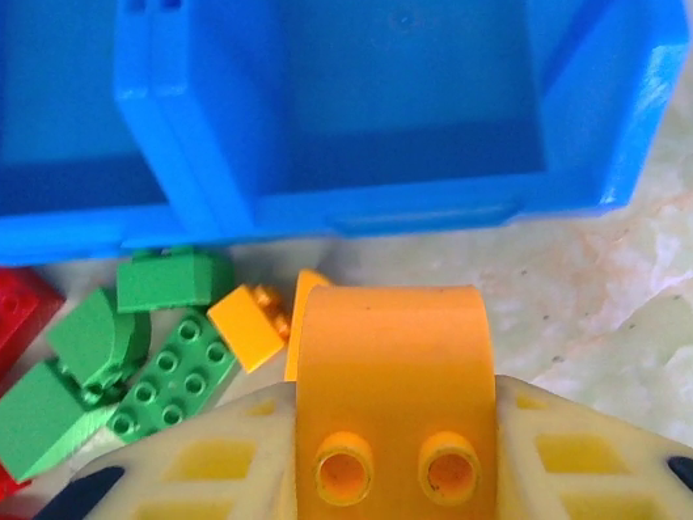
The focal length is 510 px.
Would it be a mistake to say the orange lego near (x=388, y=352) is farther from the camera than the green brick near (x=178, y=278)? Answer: Yes
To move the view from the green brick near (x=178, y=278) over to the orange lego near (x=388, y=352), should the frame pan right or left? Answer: Right
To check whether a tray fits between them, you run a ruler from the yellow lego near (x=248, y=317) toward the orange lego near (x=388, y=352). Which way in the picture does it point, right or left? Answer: Right
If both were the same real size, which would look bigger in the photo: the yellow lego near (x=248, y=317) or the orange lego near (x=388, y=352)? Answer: The orange lego
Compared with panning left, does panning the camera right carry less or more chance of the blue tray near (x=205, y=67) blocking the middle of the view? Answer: Less
